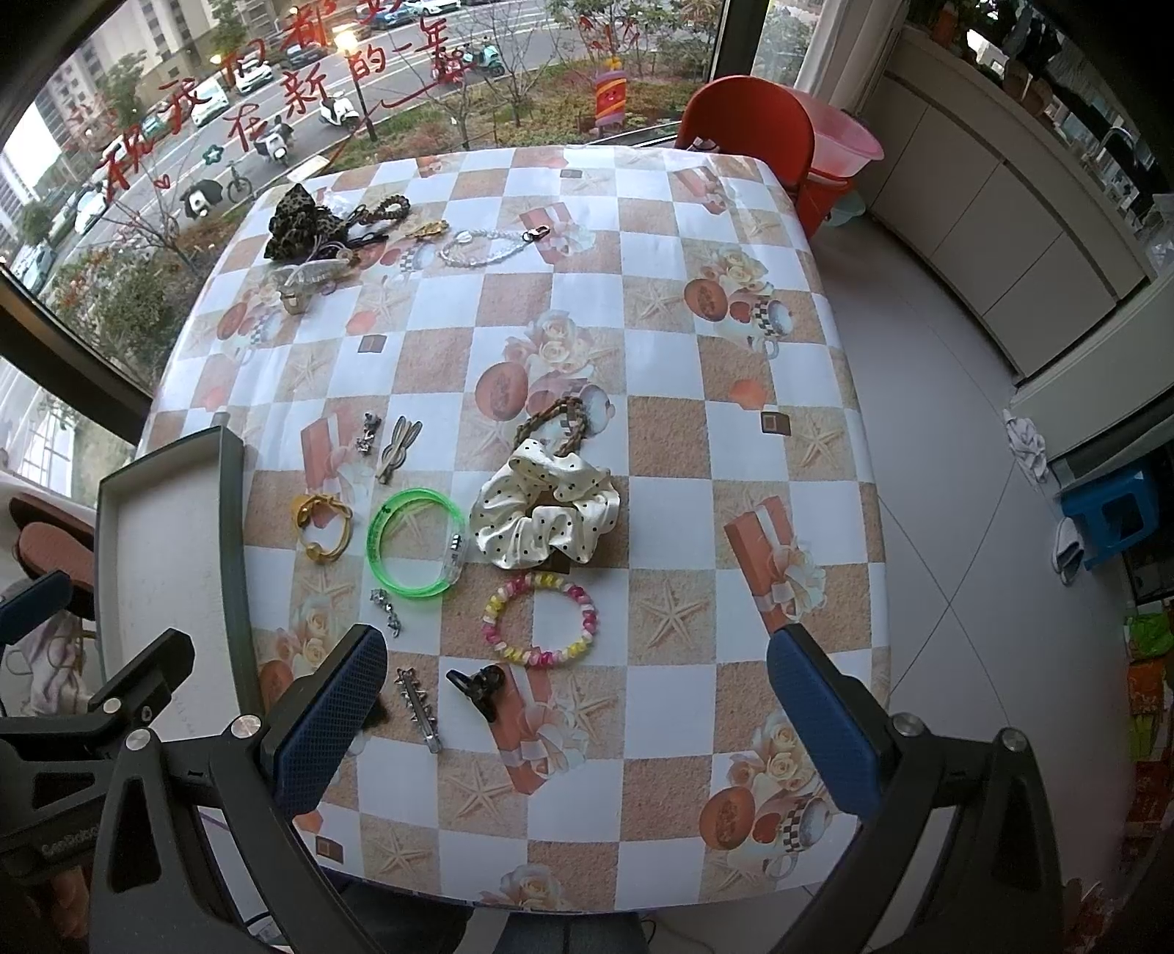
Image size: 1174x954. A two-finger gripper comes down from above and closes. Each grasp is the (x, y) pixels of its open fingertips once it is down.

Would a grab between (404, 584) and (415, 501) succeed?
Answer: No

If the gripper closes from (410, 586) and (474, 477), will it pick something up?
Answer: No

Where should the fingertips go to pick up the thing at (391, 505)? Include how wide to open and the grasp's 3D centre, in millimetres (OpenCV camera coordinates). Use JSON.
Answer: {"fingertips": [[387, 595], [448, 487]], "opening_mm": 90, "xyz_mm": [-112, 28, 306]}

